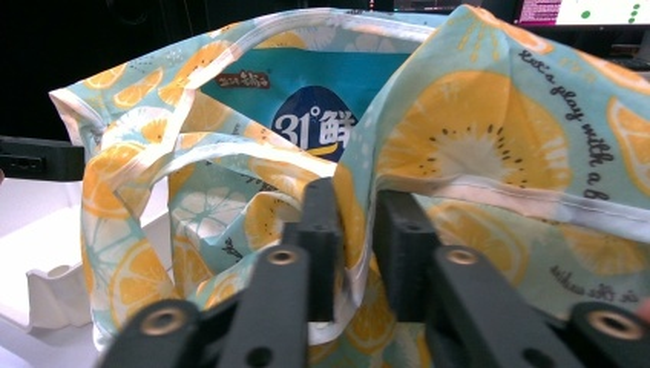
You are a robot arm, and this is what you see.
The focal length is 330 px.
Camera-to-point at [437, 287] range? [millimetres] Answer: 69
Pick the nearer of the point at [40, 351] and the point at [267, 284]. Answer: point at [267, 284]
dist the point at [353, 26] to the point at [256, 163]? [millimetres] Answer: 93
